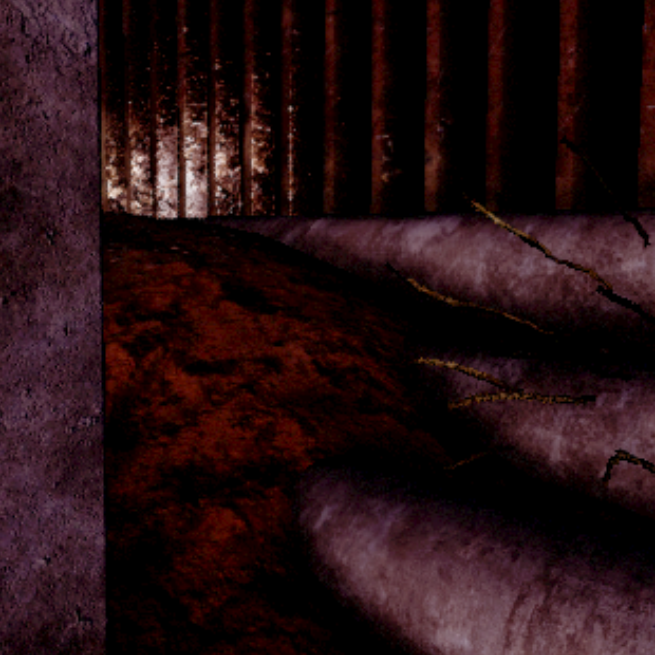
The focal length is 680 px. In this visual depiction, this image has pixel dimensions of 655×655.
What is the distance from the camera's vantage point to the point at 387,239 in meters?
4.05

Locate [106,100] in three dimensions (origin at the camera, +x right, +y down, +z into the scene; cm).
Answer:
(-239, -253, 759)

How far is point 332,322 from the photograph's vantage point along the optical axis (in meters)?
3.50

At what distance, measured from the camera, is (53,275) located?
5.01 ft

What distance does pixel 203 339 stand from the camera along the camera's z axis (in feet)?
11.2

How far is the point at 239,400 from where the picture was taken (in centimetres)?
299

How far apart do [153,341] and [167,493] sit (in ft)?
3.37

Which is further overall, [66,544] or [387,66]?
[387,66]

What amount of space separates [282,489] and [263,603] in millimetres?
434

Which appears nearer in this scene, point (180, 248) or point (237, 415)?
point (237, 415)

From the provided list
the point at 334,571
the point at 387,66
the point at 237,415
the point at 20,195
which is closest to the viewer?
the point at 20,195

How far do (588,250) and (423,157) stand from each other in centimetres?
183

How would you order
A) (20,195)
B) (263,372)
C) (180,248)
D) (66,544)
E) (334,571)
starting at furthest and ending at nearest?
(180,248) → (263,372) → (334,571) → (66,544) → (20,195)

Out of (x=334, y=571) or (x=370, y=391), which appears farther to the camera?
(x=370, y=391)

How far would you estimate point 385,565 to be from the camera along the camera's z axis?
2.13m

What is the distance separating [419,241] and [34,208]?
267 centimetres

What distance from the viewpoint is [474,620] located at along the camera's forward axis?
1880 mm

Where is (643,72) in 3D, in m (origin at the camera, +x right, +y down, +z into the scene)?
(1.76, -1.42, 3.51)

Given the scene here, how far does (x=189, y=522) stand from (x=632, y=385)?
174cm

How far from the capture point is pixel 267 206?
5.99 metres

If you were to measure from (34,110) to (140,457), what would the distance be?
1696 millimetres

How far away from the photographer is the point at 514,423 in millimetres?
2843

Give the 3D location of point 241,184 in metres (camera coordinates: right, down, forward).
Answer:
(-0.76, -1.34, 6.29)
